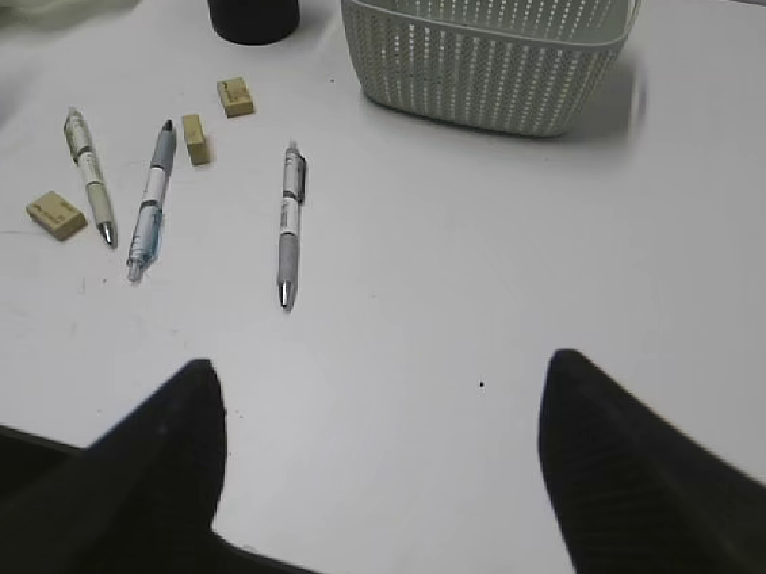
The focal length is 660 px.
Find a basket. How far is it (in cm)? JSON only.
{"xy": [505, 48], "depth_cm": 43.5}
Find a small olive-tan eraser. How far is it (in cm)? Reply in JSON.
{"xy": [52, 210], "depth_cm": 43.3}
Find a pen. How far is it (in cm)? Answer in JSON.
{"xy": [148, 230], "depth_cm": 43.4}
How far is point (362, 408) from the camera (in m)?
0.360
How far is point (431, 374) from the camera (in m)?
0.374
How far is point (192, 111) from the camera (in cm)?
51.4
